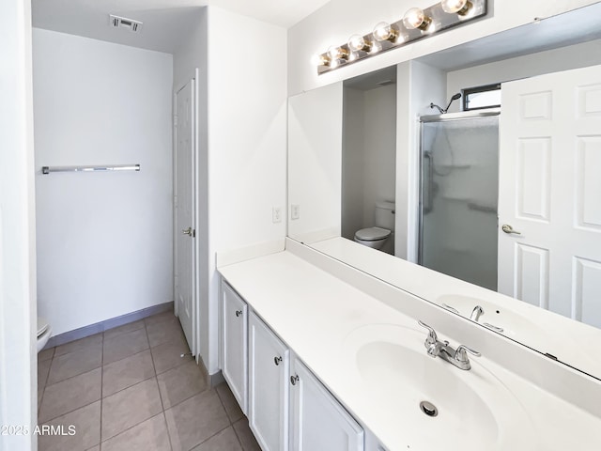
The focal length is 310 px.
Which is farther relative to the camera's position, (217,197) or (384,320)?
(217,197)

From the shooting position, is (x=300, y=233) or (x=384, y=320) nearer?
(x=384, y=320)

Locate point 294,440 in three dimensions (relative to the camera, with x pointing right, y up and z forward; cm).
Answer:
(-2, -80, 117)

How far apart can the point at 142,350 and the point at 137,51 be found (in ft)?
7.70

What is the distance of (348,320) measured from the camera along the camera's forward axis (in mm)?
1294

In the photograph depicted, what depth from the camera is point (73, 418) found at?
1737 mm

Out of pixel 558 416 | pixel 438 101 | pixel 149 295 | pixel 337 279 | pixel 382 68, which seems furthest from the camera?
pixel 149 295

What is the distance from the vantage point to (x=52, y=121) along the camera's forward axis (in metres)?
2.24

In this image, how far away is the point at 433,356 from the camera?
1.04 m

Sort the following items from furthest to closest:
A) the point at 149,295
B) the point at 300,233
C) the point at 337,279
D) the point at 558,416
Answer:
the point at 149,295 → the point at 300,233 → the point at 337,279 → the point at 558,416

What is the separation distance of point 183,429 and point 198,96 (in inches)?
75.5

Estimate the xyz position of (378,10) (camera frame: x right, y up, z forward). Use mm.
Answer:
(352, 963, 1407)

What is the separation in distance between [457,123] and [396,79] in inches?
14.4

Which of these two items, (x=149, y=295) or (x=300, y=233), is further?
(x=149, y=295)

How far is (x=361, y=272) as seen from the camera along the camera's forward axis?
1.58m

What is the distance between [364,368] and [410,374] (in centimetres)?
17

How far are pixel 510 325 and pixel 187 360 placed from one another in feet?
6.74

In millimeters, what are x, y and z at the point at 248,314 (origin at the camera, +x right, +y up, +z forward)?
(-254, -433, 1530)

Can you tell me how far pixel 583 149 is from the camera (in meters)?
0.85

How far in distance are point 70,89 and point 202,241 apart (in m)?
1.54

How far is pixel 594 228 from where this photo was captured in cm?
86

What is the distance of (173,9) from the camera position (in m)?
1.82

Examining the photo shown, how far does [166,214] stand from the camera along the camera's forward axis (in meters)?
2.83
